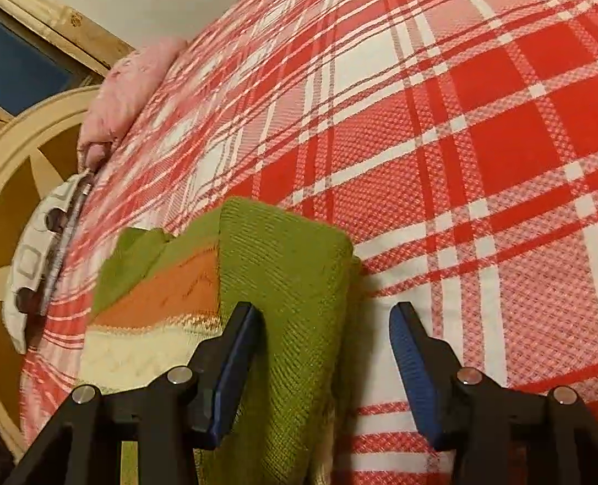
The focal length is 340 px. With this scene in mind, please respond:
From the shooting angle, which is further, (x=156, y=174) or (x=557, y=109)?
(x=156, y=174)

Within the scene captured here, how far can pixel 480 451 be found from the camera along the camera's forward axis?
5.1 cm

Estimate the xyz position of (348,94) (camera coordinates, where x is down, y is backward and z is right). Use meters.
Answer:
(-0.085, -0.180, 0.028)

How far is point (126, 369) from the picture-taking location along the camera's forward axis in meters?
0.158

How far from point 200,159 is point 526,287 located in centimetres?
29.9

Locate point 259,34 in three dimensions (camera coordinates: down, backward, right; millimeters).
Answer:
(-307, -430, -64)

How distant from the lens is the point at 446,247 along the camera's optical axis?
0.110m

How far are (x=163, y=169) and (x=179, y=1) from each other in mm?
1573

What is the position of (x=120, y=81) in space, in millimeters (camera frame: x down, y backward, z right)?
(-604, -1061, -699)

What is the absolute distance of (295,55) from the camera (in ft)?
0.868

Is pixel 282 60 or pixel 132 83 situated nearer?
pixel 282 60

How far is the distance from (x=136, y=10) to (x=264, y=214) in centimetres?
193.0

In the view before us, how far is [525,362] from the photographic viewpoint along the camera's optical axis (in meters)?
0.076

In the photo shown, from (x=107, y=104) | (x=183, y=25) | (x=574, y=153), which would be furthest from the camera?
(x=183, y=25)

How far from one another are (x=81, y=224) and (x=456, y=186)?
961 millimetres

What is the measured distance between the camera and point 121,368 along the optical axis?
0.161m

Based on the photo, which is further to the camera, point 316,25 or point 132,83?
point 132,83

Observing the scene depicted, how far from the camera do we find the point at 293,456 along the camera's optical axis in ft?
0.309

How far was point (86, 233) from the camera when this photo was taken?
26.65 inches

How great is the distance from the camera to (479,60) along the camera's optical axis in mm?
126

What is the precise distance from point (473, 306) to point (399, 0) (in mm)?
224

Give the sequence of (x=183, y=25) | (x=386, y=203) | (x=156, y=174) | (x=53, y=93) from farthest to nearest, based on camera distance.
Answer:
(x=183, y=25), (x=53, y=93), (x=156, y=174), (x=386, y=203)

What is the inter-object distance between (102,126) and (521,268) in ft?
3.982
